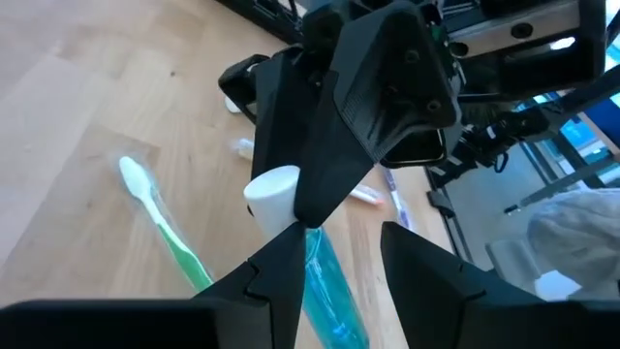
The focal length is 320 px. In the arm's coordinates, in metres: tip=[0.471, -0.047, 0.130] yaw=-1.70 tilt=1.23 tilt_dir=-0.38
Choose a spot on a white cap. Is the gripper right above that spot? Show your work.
White cap: at (269, 190)
Where the gripper would land: (320, 249)
Gap right in the picture ≈ -0.027 m
Gap up in the picture ≈ 0.009 m
Picture right, in the arm's axes = (cos(yaw), sin(yaw)) = (cos(-1.70), sin(-1.70)) = (-0.129, -0.992)
Picture up, in the arm's axes = (-sin(yaw), cos(yaw)) = (0.992, -0.129)
Move = gap right × picture right + gap up × picture up = -0.027 × (-0.129, -0.992) + 0.009 × (0.992, -0.129) = (0.012, 0.026) m
New position = tip + move = (0.471, -0.047) + (0.012, 0.026) = (0.483, -0.021) m
Length of the move = √(0.012² + 0.026²) = 0.029 m
Lined up (within 0.02 m)? 0.029 ≥ 0.02, so no
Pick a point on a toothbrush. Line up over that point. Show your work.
Toothbrush: at (139, 182)
Where the gripper would land: (320, 249)
Gap right in the picture ≈ -0.073 m
Gap up in the picture ≈ 0.078 m
Picture right, in the arm's axes = (cos(yaw), sin(yaw)) = (cos(-1.70), sin(-1.70)) = (-0.129, -0.992)
Picture up, in the arm's axes = (-sin(yaw), cos(yaw)) = (0.992, -0.129)
Move = gap right × picture right + gap up × picture up = -0.073 × (-0.129, -0.992) + 0.078 × (0.992, -0.129) = (0.087, 0.062) m
New position = tip + move = (0.471, -0.047) + (0.087, 0.062) = (0.558, 0.015) m
Length of the move = √(0.087² + 0.062²) = 0.107 m
Lined up before the move (within 0.02 m)? 0.107 ≥ 0.02, so no
